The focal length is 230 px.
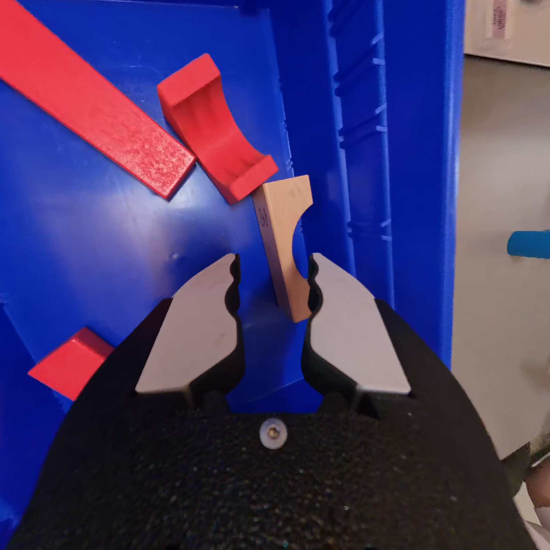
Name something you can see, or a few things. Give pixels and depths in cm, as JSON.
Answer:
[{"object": "small red block", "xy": [71, 361], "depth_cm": 12.9}, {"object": "red arch block", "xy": [214, 128], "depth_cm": 13.1}, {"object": "red plank", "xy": [89, 101], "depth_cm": 10.9}, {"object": "blue bin", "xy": [369, 149], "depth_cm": 10.6}, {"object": "tan wooden arch block", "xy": [284, 247], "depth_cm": 14.2}, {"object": "blue cylinder", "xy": [529, 248], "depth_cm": 25.2}]

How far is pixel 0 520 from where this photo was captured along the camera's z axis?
10.1cm

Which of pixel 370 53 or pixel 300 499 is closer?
pixel 300 499

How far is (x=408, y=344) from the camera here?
0.240 ft

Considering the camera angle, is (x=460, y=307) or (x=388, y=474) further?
(x=460, y=307)

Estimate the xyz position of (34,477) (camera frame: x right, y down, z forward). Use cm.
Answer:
(-12.2, 10.3, 11.7)

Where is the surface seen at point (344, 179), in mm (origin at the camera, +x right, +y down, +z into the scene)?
(37, -51, 123)

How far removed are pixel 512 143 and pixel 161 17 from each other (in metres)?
0.323

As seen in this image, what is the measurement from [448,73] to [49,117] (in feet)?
0.573

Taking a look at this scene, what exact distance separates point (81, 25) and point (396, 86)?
151mm

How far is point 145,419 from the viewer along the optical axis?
0.179ft

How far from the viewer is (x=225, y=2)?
128 millimetres

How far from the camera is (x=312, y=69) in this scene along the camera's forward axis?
0.119 m

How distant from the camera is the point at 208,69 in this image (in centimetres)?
10.9

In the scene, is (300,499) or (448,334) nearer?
(300,499)

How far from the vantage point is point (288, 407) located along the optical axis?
0.185 metres

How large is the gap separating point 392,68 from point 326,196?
6.1 centimetres

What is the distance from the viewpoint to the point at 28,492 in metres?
0.113
